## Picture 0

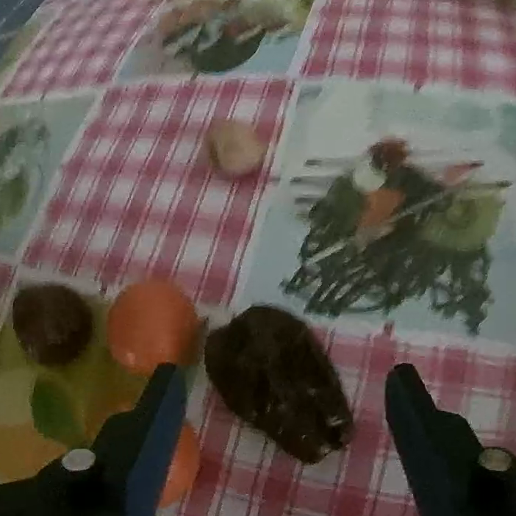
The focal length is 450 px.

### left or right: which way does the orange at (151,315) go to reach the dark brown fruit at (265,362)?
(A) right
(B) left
A

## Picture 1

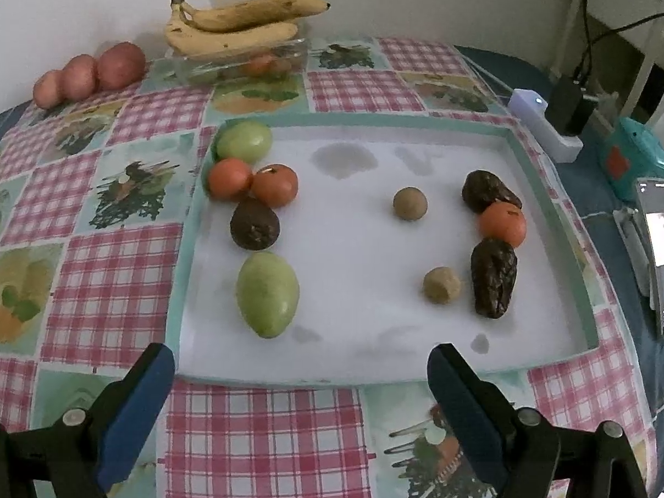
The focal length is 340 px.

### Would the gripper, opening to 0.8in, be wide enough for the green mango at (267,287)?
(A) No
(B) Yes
A

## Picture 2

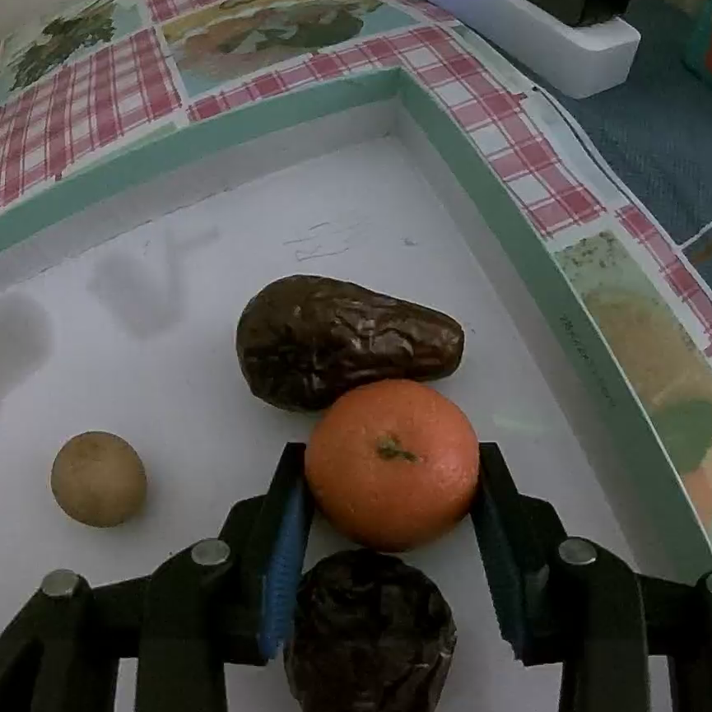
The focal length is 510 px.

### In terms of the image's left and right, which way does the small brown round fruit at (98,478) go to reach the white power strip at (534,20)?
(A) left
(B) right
B

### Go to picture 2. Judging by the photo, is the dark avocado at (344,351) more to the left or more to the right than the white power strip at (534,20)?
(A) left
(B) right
A

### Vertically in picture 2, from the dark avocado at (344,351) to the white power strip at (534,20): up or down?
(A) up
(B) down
A

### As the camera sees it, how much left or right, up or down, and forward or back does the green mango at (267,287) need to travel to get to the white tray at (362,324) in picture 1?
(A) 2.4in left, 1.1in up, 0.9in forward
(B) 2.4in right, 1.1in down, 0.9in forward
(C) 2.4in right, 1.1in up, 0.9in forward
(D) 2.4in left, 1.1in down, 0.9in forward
B

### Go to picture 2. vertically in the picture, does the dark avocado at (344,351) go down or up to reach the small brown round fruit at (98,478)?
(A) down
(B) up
A

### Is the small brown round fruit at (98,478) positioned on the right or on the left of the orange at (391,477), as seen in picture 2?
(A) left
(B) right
A

